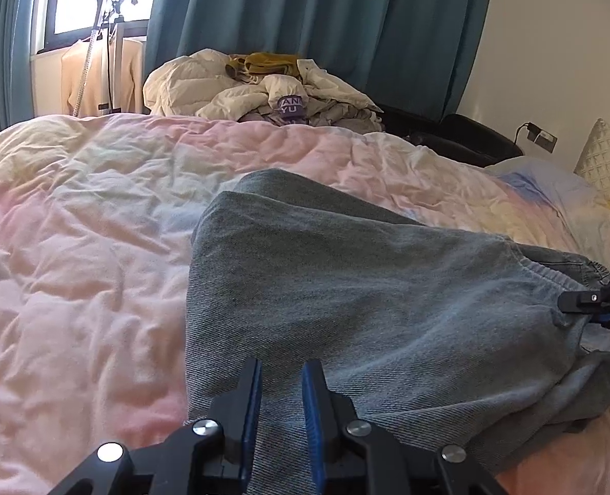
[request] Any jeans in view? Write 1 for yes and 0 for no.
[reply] 1
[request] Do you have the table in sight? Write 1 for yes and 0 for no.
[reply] 0
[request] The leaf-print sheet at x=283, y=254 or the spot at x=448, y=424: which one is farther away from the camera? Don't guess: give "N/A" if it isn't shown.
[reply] N/A
